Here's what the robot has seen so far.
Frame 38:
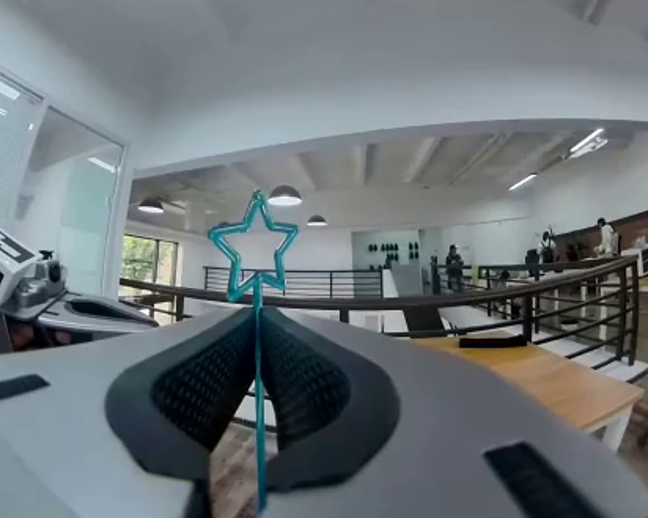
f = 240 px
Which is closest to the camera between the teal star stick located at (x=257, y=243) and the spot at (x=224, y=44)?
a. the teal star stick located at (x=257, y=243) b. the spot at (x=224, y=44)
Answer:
b.
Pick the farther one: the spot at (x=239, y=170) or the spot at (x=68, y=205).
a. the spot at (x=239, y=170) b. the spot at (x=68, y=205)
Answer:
a.
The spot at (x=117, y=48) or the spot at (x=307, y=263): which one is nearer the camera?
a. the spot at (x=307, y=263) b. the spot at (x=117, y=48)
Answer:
b.
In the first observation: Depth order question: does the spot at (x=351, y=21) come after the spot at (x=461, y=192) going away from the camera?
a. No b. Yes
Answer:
a.
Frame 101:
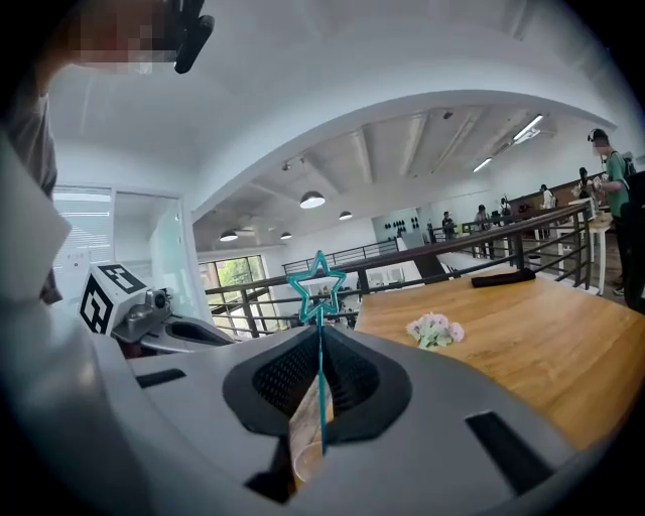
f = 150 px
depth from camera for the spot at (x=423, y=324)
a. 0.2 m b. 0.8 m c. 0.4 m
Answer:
c.
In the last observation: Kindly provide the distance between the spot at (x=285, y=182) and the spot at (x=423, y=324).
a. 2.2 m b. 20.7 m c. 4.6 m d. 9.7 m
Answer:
c.
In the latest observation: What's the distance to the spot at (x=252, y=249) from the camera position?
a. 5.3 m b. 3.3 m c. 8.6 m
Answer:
a.
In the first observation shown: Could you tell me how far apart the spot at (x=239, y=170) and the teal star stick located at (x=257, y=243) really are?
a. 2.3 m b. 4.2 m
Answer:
a.
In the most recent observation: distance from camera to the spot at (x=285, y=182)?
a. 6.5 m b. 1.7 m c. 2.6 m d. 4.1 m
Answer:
d.
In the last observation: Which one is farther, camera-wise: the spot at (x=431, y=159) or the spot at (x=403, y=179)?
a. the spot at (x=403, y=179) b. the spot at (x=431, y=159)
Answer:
a.
